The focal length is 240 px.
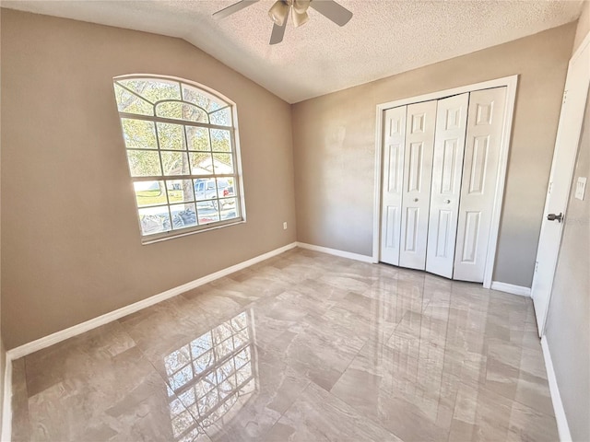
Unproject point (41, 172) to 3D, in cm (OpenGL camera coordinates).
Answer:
(-201, 38, -190)

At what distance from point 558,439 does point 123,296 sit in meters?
3.26

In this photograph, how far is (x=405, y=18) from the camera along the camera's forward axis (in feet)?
6.67

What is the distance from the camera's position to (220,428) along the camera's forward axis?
130 centimetres

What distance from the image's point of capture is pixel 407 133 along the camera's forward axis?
9.58 feet

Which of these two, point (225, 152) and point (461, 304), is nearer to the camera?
point (461, 304)

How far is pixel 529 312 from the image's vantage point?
7.17 ft

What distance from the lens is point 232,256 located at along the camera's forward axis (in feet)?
10.9

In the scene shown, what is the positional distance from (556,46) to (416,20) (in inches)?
48.1

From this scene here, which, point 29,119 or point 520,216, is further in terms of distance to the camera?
point 520,216

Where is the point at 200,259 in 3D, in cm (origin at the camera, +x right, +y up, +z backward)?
(-118, -48, -298)

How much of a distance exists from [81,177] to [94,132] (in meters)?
0.42

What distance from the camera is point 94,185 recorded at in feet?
7.06

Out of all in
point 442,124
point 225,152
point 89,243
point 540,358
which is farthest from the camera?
point 225,152

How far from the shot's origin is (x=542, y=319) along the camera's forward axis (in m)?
1.86

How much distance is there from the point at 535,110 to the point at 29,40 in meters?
4.23

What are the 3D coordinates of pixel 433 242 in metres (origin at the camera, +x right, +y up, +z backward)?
(1.70, -0.26, -2.93)

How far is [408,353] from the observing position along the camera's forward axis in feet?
5.83

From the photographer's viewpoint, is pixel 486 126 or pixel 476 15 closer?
pixel 476 15

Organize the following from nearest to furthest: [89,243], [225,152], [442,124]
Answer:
1. [89,243]
2. [442,124]
3. [225,152]

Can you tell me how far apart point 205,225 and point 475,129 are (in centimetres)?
322

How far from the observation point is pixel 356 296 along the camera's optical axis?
8.49 ft

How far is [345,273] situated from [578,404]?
2.18 meters
